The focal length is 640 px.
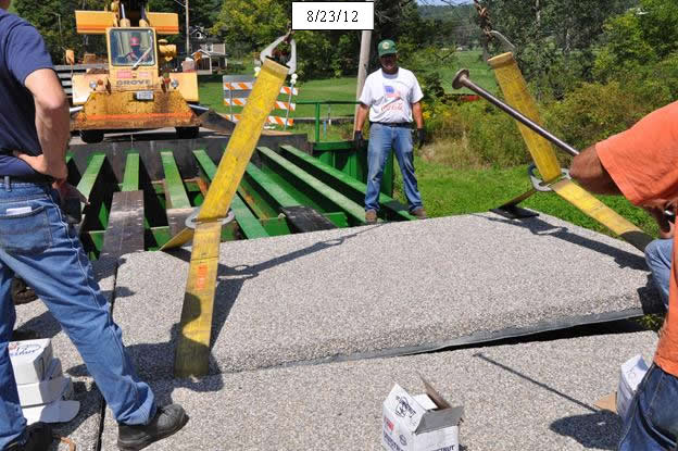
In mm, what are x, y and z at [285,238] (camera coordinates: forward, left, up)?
(5336, 447, -108)

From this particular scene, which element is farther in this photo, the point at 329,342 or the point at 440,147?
the point at 440,147

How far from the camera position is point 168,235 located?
5.82m

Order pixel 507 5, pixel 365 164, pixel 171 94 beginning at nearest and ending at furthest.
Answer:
pixel 365 164
pixel 171 94
pixel 507 5

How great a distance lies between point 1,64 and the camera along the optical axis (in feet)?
7.16

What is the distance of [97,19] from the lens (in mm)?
14180

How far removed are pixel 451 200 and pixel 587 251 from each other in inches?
224

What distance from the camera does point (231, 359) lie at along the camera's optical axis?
133 inches

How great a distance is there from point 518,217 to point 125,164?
6190 millimetres

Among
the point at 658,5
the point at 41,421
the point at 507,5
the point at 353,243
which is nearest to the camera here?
the point at 41,421

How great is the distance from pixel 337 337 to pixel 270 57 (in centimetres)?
162

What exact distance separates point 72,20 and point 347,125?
144 ft

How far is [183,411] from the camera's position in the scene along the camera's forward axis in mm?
2883

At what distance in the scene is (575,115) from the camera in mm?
13109

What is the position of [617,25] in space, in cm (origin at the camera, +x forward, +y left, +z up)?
(2062, -895, 642)

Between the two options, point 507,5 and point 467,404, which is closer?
point 467,404

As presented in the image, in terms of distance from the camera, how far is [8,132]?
2.32 meters

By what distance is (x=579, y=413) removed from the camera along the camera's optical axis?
3.02 metres

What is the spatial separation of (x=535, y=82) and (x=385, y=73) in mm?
18025

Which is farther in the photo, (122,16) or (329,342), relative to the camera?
(122,16)

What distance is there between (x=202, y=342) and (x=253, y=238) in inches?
91.3

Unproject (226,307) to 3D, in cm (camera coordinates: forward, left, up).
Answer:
(396, 69, -50)

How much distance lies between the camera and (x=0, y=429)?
7.84 feet
